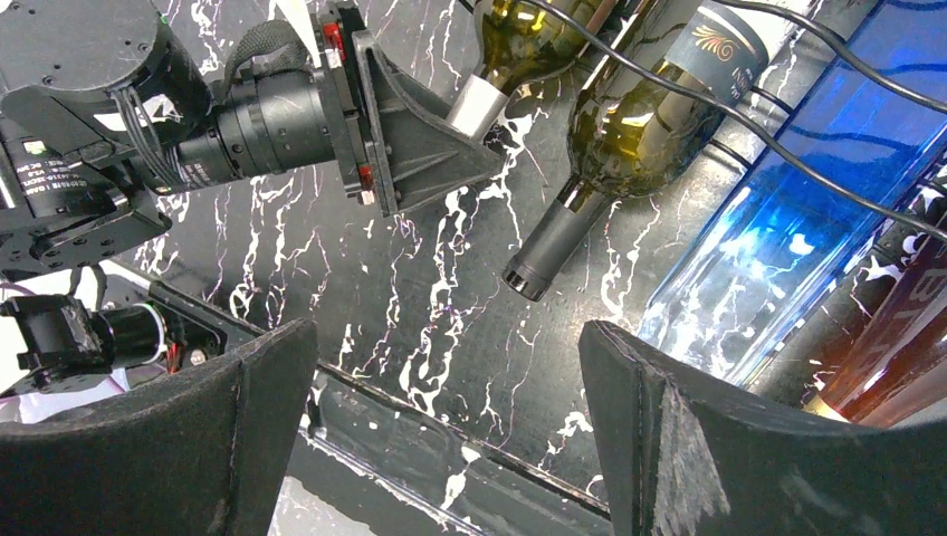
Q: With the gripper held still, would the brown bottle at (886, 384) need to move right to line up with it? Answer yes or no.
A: no
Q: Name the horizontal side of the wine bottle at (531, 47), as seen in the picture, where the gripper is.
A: left
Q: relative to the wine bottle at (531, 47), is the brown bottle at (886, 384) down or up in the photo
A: down
